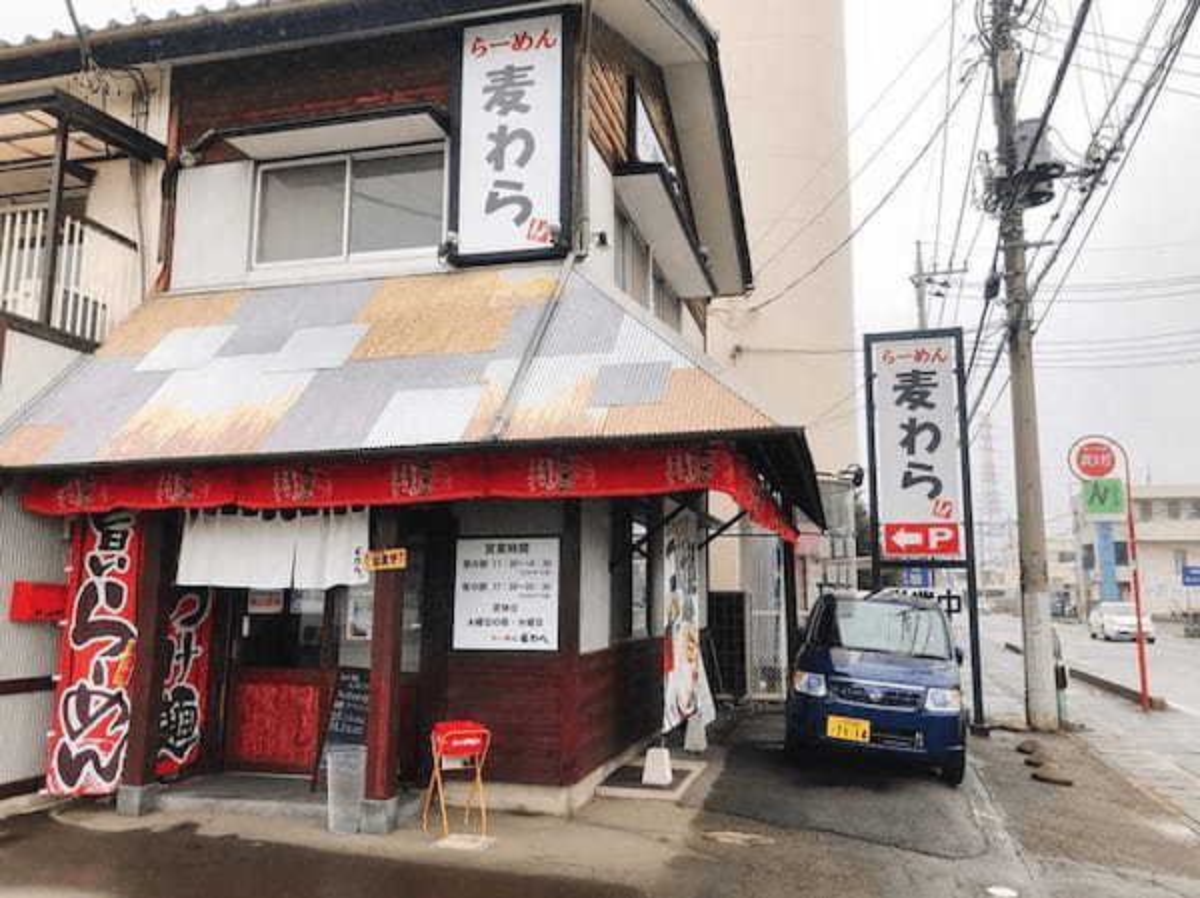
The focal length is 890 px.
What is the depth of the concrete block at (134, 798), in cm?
769.5
